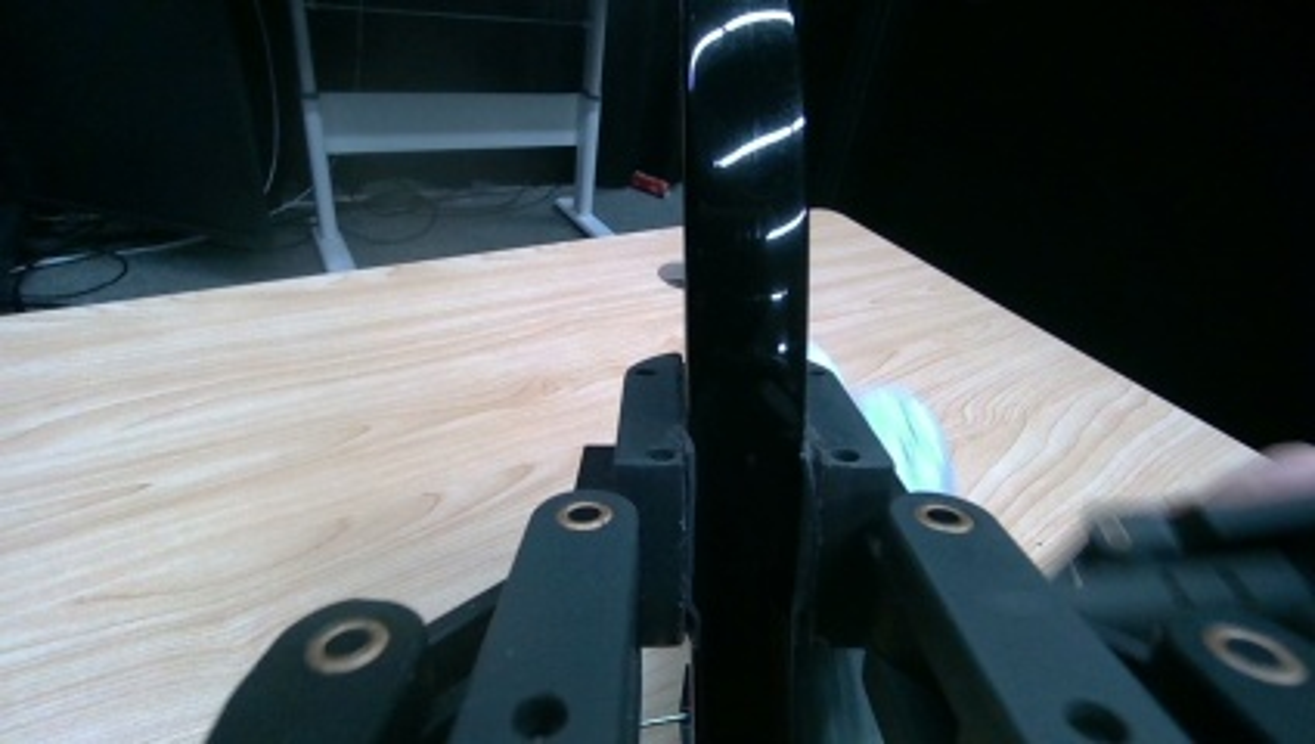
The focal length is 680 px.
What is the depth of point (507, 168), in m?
2.23
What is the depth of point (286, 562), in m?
0.29
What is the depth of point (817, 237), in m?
0.66
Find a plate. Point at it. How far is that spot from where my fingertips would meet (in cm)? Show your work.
Where the fingertips would meet: pixel (715, 417), depth ≈ 11.4 cm
Plate: pixel (745, 311), depth ≈ 8.1 cm
Ahead = object depth − fingertip depth = 8.1 − 11.4 = -3.3 cm
Right of the fingertips ≈ 0.1 cm
Down from the fingertips ≈ -1.5 cm
Distance = √(ahead² + right² + down²) = √((-3.3)² + 0.1² + (-1.5)²) = 3.6 cm
